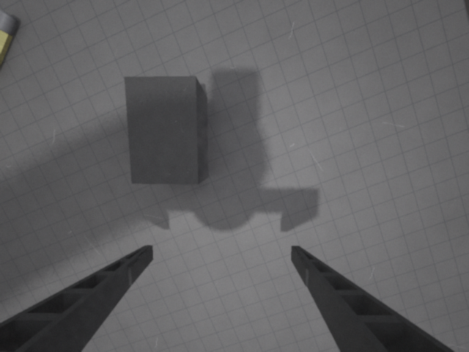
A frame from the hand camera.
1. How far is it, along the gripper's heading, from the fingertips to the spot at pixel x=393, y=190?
2.9 cm.
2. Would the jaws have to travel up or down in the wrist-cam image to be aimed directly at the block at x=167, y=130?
Up.
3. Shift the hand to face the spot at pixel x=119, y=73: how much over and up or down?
9.0 cm to the left and 14.3 cm up.
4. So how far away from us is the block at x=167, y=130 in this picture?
11.1 cm.
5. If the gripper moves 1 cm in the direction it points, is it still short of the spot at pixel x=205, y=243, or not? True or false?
True.
